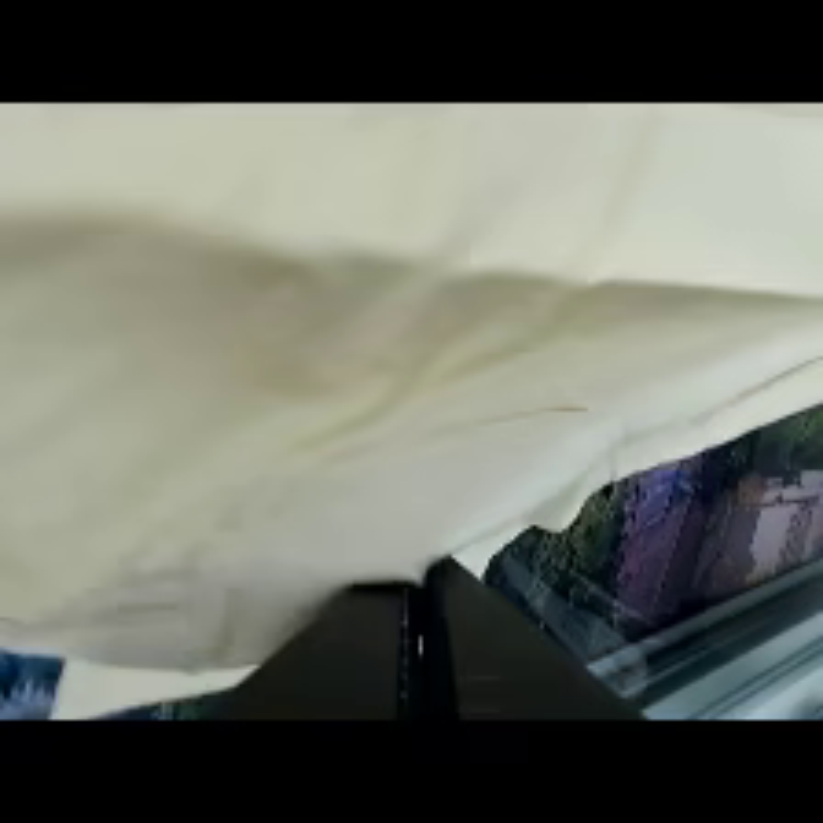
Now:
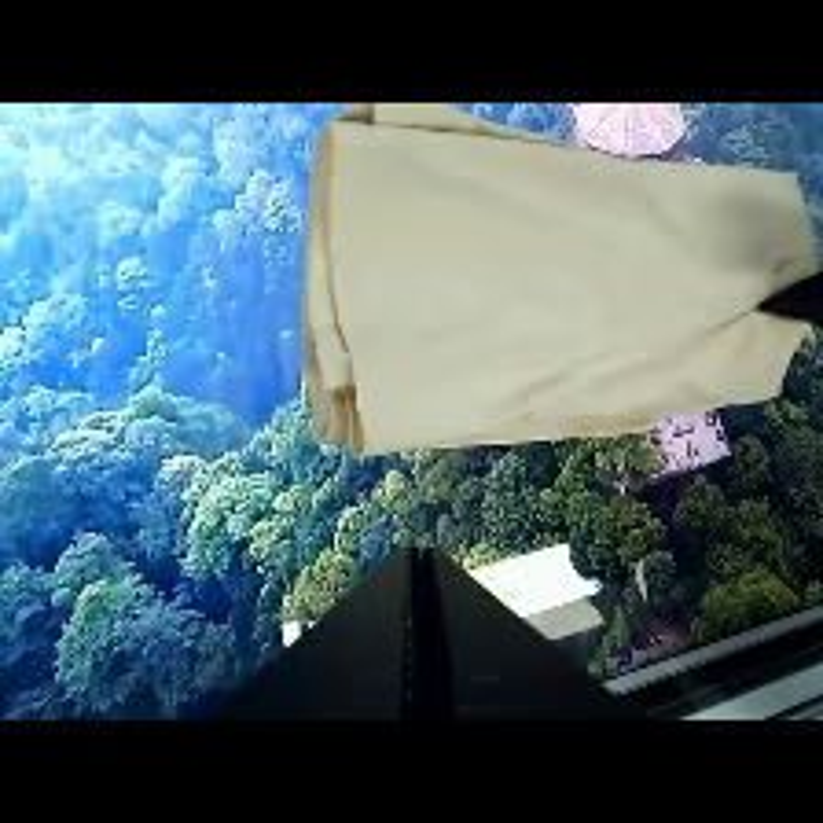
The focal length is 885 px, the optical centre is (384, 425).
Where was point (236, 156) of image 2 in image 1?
out of view
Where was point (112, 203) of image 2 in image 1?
out of view
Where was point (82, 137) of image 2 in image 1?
out of view
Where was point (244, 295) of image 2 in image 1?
out of view
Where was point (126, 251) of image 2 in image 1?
out of view
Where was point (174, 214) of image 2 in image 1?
out of view
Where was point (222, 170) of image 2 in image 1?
out of view
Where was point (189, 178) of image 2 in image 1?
out of view
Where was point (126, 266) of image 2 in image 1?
out of view
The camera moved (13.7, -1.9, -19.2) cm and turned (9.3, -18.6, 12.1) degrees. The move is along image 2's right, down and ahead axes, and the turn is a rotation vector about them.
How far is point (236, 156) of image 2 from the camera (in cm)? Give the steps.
Same point in image 1: out of view, so can't triangulate
Depth by eye ≈ 29.0 cm
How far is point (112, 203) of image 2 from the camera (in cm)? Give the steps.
Same point in image 1: out of view, so can't triangulate
Depth by eye ≈ 28.0 cm
